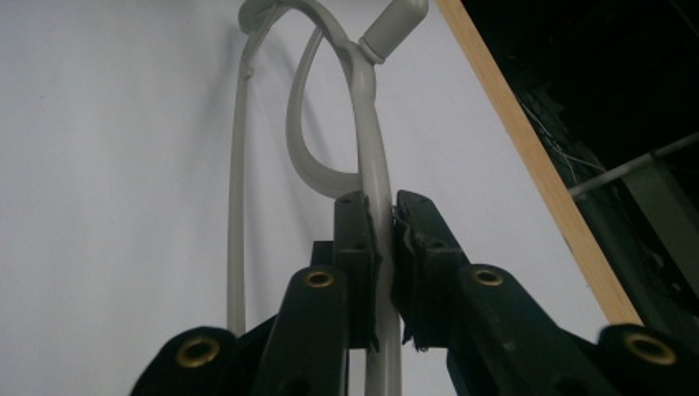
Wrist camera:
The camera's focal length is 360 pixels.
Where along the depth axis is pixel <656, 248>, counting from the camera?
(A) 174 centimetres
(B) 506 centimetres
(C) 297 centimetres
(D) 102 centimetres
(A)

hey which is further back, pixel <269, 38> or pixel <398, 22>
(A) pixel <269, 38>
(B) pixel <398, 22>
(A)

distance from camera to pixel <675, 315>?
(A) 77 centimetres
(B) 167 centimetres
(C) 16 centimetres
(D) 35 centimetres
(B)

